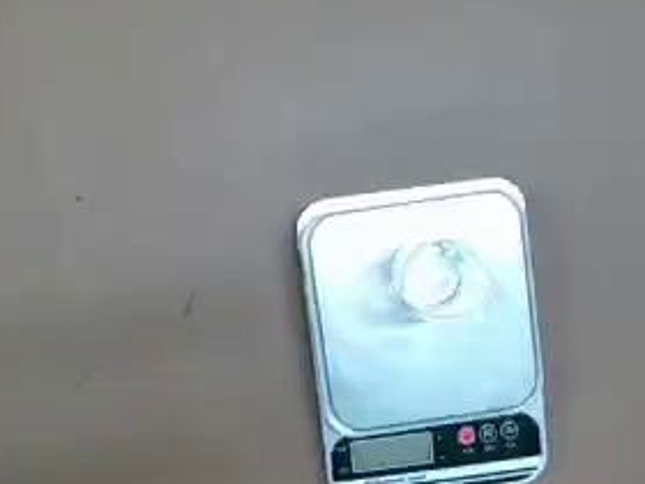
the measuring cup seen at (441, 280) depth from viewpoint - 56.4 cm.
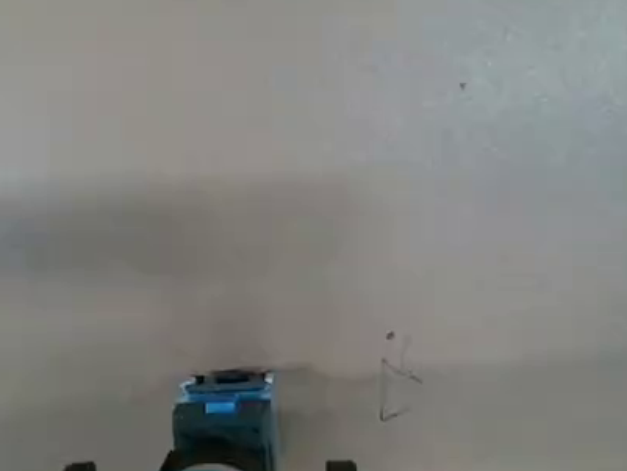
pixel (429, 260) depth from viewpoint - 20.1 cm.
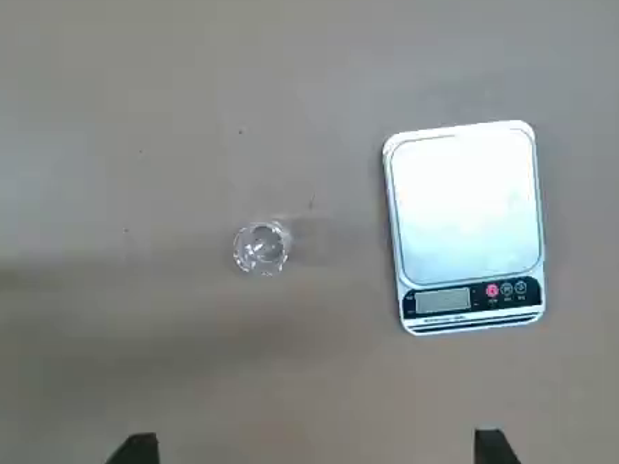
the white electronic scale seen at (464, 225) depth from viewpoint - 50.5 cm.
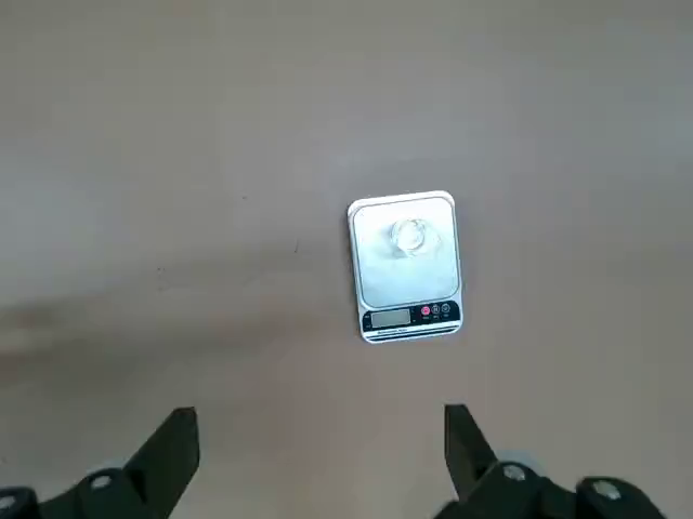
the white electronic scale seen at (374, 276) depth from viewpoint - 57.0 cm.
